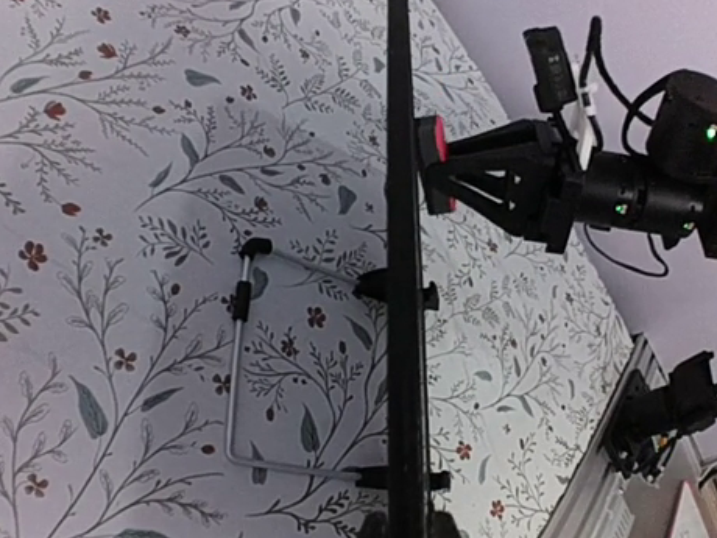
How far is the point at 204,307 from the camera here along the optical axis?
1.067 ft

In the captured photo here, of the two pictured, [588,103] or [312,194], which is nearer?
[588,103]

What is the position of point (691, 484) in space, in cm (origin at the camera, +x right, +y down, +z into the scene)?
(53.8, 35.9, 70.3)

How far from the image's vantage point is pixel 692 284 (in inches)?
28.37

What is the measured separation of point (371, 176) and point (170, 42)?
21.9 centimetres

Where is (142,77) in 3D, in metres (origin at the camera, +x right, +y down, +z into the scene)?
(-0.165, -0.143, 0.362)

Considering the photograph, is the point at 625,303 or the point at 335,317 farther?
the point at 625,303

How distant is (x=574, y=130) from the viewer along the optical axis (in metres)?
0.322

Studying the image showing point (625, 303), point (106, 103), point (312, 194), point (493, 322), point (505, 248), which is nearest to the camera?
point (106, 103)

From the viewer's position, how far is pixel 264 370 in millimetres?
334

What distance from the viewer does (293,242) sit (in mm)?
397

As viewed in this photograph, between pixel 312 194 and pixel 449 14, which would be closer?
pixel 312 194

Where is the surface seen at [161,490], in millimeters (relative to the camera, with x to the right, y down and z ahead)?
(-108, 118, 258)

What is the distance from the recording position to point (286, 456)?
31.7 centimetres

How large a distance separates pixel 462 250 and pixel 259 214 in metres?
0.237

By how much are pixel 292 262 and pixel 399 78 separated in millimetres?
269

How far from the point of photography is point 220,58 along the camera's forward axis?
425mm

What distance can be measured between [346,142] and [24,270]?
12.35 inches

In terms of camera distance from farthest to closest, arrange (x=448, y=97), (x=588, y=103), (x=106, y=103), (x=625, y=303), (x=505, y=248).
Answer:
(x=625, y=303)
(x=448, y=97)
(x=505, y=248)
(x=106, y=103)
(x=588, y=103)

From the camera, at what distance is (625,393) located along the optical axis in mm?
654

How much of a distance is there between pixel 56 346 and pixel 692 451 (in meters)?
0.941

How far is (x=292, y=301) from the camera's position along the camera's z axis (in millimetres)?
372

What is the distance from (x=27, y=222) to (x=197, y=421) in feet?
0.498
